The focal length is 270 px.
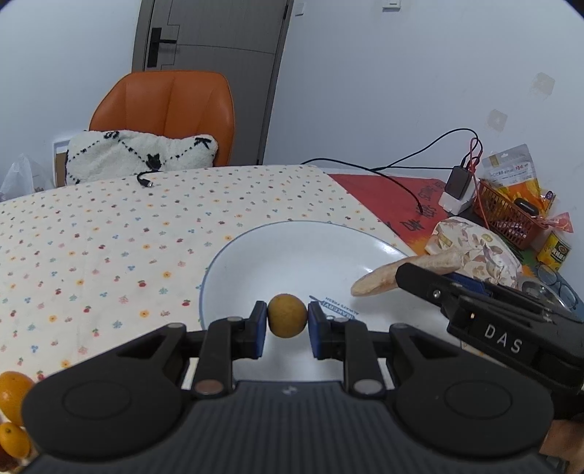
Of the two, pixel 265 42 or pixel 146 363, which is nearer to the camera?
pixel 146 363

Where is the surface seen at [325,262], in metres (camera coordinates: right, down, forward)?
(0.034, 0.018, 0.259)

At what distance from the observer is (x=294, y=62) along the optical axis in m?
1.287

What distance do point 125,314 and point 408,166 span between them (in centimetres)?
92.0

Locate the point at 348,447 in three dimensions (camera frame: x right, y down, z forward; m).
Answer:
(0.011, 0.039, 0.040)

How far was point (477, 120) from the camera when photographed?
583 millimetres

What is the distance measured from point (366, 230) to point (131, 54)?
150.0 centimetres

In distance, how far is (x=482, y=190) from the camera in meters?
0.515

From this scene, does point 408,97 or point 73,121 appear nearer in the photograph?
point 408,97

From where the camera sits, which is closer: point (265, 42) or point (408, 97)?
point (408, 97)

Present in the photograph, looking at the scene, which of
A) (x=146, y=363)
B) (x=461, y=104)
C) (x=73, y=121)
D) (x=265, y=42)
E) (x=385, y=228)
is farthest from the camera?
(x=265, y=42)

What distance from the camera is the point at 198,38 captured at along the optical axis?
43.46 inches

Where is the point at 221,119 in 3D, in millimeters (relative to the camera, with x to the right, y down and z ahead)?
(-186, -342, 678)

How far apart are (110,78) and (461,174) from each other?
1.599 meters

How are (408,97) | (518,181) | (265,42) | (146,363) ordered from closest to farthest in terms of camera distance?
(146,363) < (518,181) < (408,97) < (265,42)

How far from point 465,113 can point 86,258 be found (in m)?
0.917

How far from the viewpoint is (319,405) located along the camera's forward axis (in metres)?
0.053

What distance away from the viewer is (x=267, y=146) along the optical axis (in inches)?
67.03

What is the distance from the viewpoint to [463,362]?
0.061m

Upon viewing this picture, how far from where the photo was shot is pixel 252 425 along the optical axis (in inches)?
1.83

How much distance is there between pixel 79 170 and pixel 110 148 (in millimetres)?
109

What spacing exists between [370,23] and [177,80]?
78.7 centimetres

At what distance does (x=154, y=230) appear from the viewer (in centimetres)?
27.3
